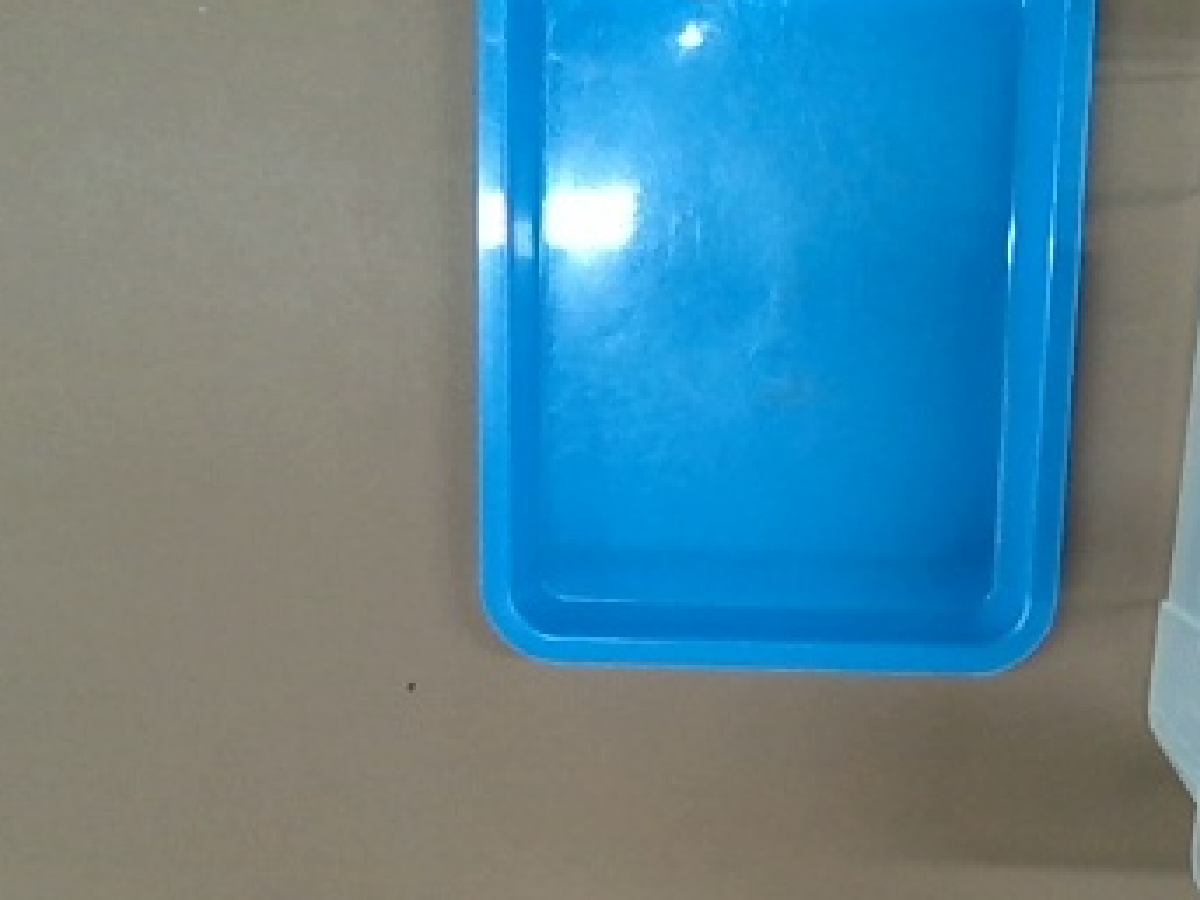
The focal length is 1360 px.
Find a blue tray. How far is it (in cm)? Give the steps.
Position in the image: (785, 131)
Opposite edges: (480, 282), (1074, 291)
Size in the image = √((1074 - 480)² + (291 - 282)²) = 594 px
True size ≈ 26.4 cm
Depth = focal length · true size / size in the image = 1360 · 26.4 / 594 = 60.4 cm
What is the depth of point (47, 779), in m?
0.677
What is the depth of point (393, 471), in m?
0.645
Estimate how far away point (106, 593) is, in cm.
65.9
